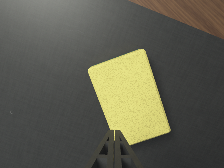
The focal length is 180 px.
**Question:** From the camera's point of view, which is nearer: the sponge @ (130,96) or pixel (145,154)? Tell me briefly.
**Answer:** The sponge @ (130,96) is closest.

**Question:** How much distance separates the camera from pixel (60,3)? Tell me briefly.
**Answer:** Roughly 20.3 centimetres from the viewpoint.

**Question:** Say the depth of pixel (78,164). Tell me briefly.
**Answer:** I'd say 24.1 centimetres.

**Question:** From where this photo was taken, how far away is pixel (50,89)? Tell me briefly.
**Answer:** 22.2 centimetres or so.

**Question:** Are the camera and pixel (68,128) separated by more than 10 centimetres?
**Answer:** yep

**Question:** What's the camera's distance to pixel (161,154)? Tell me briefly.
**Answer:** It's about 23.9 centimetres away.

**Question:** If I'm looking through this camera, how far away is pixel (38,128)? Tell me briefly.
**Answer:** About 23.1 centimetres from the camera.

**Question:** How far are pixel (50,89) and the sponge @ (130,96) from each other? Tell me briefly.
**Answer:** About 9.8 centimetres.

